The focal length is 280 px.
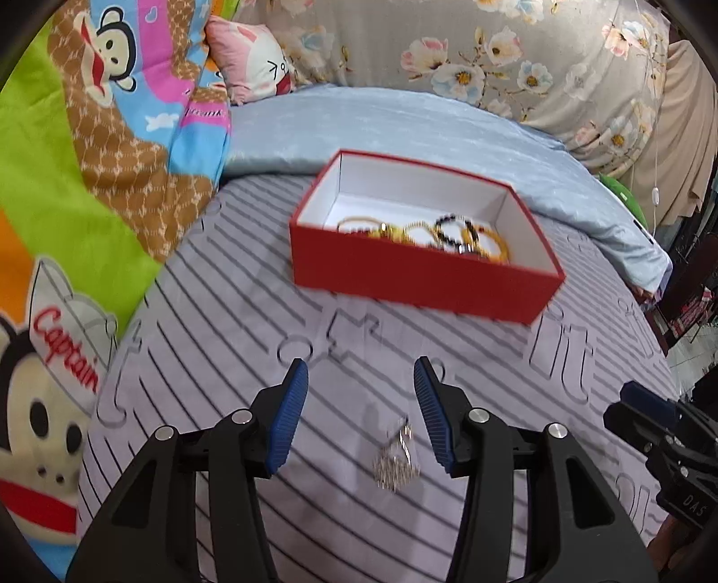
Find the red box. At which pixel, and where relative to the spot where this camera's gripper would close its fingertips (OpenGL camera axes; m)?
(418, 274), offset (0.044, 0.048, -0.073)

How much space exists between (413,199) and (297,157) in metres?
0.17

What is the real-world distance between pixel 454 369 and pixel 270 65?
976 millimetres

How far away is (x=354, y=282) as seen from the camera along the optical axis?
22.0 cm

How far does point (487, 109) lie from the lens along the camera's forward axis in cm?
91.0

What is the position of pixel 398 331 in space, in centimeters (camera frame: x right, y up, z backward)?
(3.1, -3.1, -21.3)

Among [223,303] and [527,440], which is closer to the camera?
[527,440]

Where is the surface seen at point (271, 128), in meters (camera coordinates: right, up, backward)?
(-0.168, 0.314, -0.446)

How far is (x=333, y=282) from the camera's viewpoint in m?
0.22

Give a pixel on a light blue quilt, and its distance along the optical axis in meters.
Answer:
(404, 130), 0.514 meters

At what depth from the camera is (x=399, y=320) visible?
0.721 ft

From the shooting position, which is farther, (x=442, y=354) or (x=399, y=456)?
(x=442, y=354)

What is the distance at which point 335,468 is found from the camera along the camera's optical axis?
0.14 metres

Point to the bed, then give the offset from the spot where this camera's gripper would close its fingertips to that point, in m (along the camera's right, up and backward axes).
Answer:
[225,314], offset (-0.107, 0.016, -0.072)

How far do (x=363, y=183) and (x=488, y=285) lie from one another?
0.710 ft

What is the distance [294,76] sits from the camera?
32.72 inches

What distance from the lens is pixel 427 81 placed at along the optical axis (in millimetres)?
852

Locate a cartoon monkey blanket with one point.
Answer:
(90, 148)

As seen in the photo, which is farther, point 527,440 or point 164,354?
point 164,354

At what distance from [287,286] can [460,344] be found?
152mm

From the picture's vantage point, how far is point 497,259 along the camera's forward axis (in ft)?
0.94
